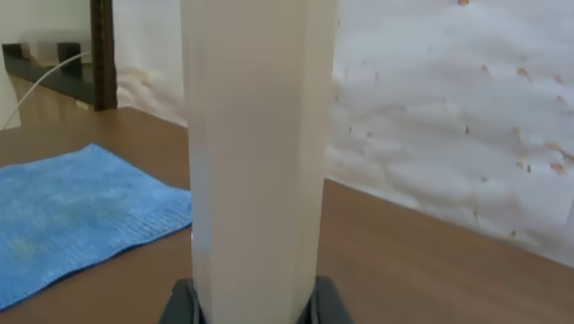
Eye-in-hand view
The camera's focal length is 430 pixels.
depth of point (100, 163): 61.7 cm
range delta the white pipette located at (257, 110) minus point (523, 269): -38.0 cm
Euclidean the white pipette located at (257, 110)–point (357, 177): 54.3 cm
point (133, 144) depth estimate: 70.4 cm
